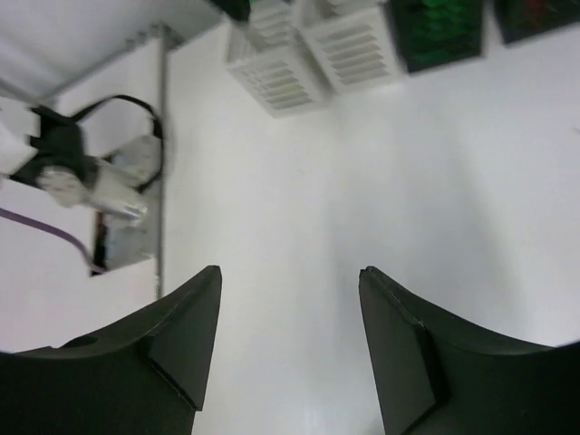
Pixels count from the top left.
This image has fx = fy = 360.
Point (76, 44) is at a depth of 66.1 cm.
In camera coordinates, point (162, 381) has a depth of 8.2 cm.
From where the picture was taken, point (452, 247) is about 31.5 cm away.
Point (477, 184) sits 32.1 cm from the camera.
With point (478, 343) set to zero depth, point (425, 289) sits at 24.4 cm.
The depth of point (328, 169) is 39.4 cm.
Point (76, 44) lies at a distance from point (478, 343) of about 82.4 cm.
